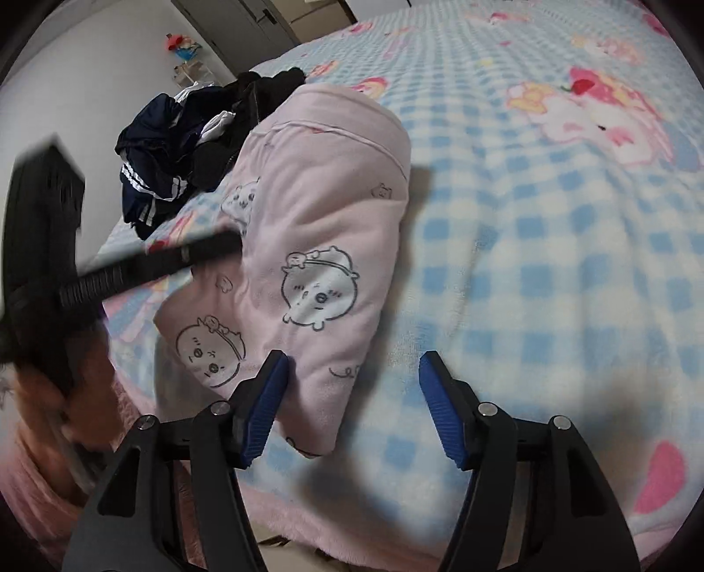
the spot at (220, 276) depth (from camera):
15 cm
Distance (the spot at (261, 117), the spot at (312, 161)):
31 cm
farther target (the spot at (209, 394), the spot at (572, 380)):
The spot at (209, 394)
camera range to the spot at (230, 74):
200 cm
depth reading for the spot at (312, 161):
12 cm
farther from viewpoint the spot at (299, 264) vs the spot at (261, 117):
The spot at (261, 117)
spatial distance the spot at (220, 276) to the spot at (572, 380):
18 cm
